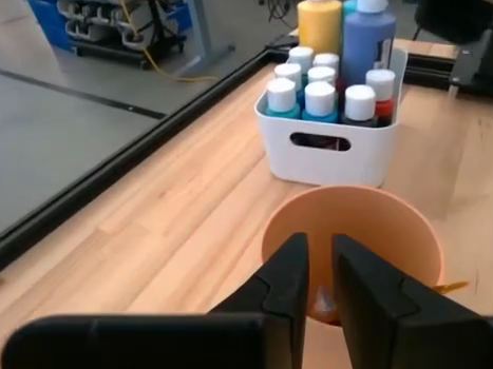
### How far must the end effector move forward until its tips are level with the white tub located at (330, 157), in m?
About 0.222 meters, forward only.

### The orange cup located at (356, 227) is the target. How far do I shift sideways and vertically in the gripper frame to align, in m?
Move the gripper 0.024 meters to the right and 0.021 meters down.

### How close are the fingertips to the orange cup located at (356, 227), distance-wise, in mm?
69 millimeters, roughly.

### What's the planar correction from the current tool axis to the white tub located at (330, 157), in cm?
To center the white tub located at (330, 157) on the tool axis, the gripper moves 2.8 centimeters to the right and 2.5 centimeters down.

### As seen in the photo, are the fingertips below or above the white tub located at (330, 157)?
The fingertips appear below the white tub located at (330, 157) in the photo.

